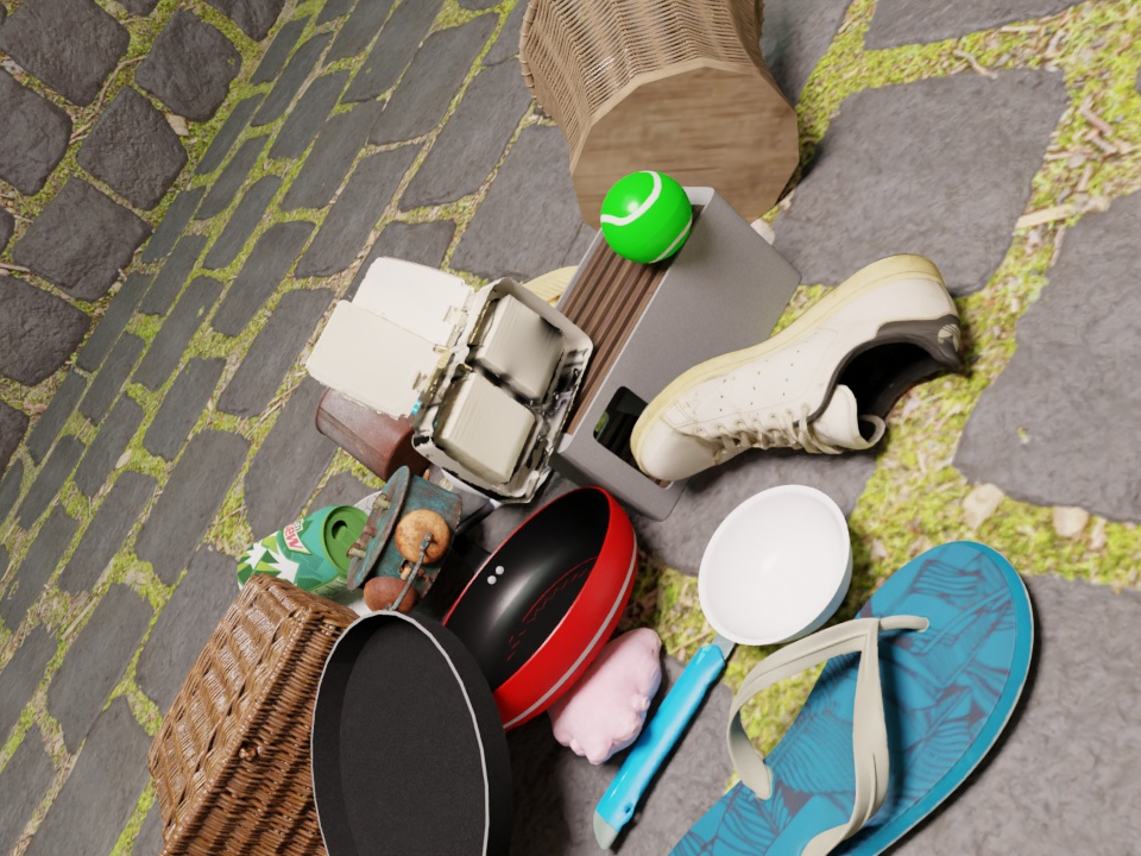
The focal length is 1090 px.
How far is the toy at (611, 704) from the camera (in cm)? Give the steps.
Edges: (658, 635), (560, 744)
True span ≈ 10.2 cm
Span in the image = √((658 − 560)² + (744 − 635)²) = 147 px
Depth = focal length × true span ÷ span in the image = 1090 × 10.2 ÷ 147 = 75.6 cm
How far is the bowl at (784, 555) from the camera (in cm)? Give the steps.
Edges: (775, 486), (775, 644)
True span ≈ 10.1 cm
Span in the image = 644 − 486 = 158 px
Depth = focal length × true span ÷ span in the image = 1090 × 10.1 ÷ 158 = 69.7 cm
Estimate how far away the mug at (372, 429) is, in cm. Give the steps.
Edges: (323, 393), (424, 471)
True span ≈ 13.3 cm
Span in the image = √((424 − 323)² + (471 − 393)²) = 128 px
Depth = focal length × true span ÷ span in the image = 1090 × 13.3 ÷ 128 = 113.3 cm
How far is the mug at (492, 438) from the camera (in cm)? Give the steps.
Edges: (442, 405), (521, 462)
True span ≈ 8.7 cm
Span in the image = √((521 − 442)² + (462 − 405)²) = 97 px
Depth = focal length × true span ÷ span in the image = 1090 × 8.7 ÷ 97 = 97.8 cm
